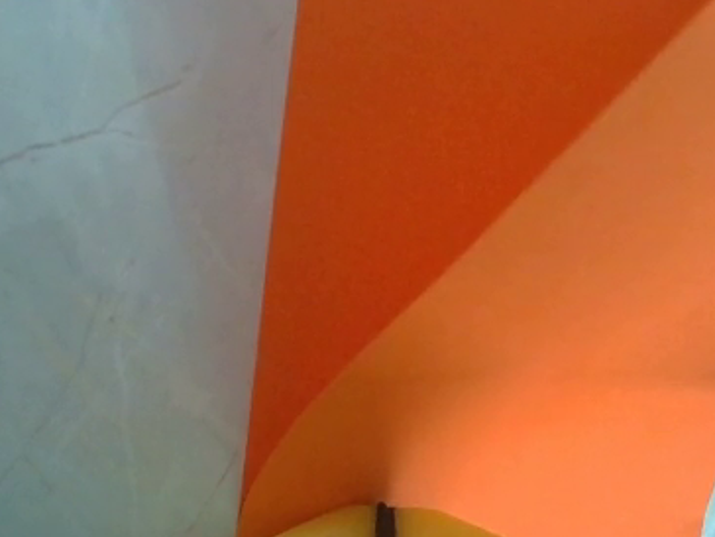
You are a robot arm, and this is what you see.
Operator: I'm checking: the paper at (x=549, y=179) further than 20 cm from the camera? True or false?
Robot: False
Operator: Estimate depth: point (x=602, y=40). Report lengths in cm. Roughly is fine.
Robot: Point (x=602, y=40) sits about 9 cm away.
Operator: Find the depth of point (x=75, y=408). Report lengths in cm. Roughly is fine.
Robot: It's 7 cm away.
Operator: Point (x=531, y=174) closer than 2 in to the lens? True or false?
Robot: False
